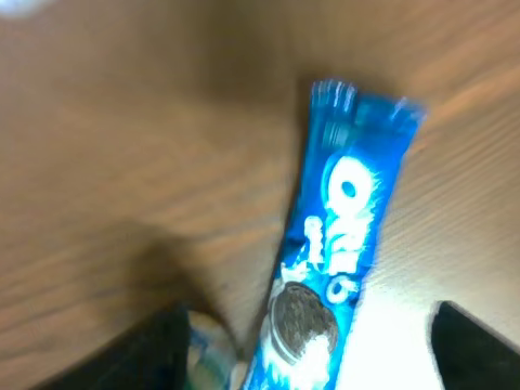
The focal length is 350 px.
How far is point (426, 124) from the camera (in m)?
0.217
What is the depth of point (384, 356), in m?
0.228
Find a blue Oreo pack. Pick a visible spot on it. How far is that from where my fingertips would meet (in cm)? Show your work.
Where the fingertips would meet: at (304, 320), depth ≈ 9.5 cm
Blue Oreo pack: at (364, 125), depth ≈ 19.1 cm
Ahead = object depth - fingertip depth = 19.1 - 9.5 = 9.6 cm
Right of the fingertips ≈ 3.1 cm
Down from the fingertips ≈ -7.2 cm
Distance = √(ahead² + right² + down²) = √(9.6² + 3.1² + (-7.2)²) = 12.4 cm
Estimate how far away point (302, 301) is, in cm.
19.8
